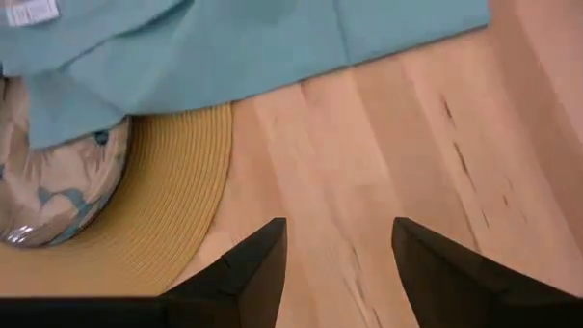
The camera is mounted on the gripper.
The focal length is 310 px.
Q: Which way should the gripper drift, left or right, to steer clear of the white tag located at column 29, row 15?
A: right
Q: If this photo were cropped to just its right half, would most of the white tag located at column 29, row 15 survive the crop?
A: no
